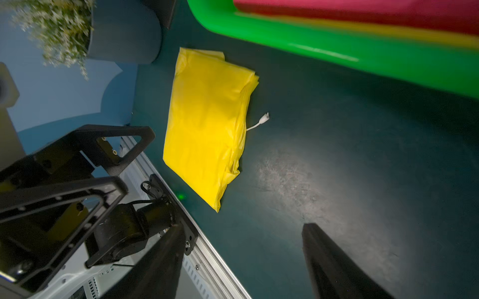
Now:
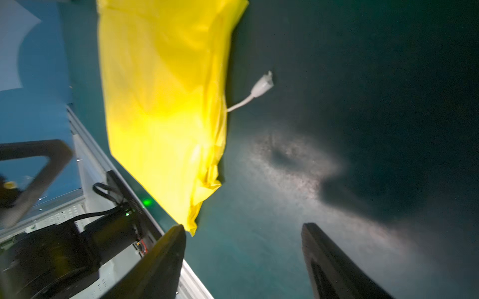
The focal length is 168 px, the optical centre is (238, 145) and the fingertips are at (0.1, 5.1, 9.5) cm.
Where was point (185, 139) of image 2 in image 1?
[221, 146]
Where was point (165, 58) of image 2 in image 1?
[216, 103]
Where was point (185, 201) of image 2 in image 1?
[216, 185]
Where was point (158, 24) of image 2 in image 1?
[213, 86]
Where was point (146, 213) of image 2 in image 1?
[179, 205]
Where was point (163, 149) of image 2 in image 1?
[205, 153]
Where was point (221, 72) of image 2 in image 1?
[245, 112]
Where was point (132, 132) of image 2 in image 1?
[185, 142]
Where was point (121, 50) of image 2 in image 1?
[187, 96]
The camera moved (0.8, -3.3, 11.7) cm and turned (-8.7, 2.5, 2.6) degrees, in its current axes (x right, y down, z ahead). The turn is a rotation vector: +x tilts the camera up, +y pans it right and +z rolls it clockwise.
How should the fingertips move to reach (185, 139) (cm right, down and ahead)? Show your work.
Match in image 1: (221, 146)
Lens distortion: small
Without the rotation = (221, 146) rotated by (8.7, -2.5, -2.6) degrees = (213, 121)
Parallax in x = 213 − 185 = 28 px
Pixels from centre = 213 − 238 = -25 px
Depth = (focal length × move right − pixels from centre × move ahead) ÷ parallax = (168 × 0.8 − (-25) × 11.7) ÷ 28 = (134.4 − (-292.5)) ÷ 28 = 426.9 ÷ 28 = 15.2 cm
Right of the camera = (x − centre x) × depth ÷ focal length = (185 − 238) × 15.2 ÷ 168 = -4.8 cm
Down from the camera = (y − centre y) × depth ÷ focal length = (139 − 145) × 15.2 ÷ 168 = -0.5 cm
From the fingertips = (right, down, depth) − fingertips = (-4.8, -0.5, 15.2) − (0.1, 5.1, 9.5) = (-4.9, -5.6, 5.7) cm
Between the fingers? no
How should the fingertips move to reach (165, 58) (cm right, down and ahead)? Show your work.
Match in image 1: (216, 103)
Lens distortion: small
Without the rotation = (216, 103) rotated by (8.7, -2.5, -2.6) degrees = (205, 75)
Parallax in x = 205 − 165 = 40 px
Pixels from centre = 205 − 238 = -33 px
Depth = (focal length × move right − pixels from centre × move ahead) ÷ parallax = (168 × 0.8 − (-33) × 11.7) ÷ 40 = (134.4 − (-386.1)) ÷ 40 = 520.5 ÷ 40 = 13.0 cm
Right of the camera ≈ -5.6 cm
Down from the camera ≈ -6.3 cm
From the fingertips = (right, down, depth) − fingertips = (-5.6, -6.3, 13.0) − (0.1, 5.1, 9.5) = (-5.7, -11.4, 3.5) cm
Between the fingers? no
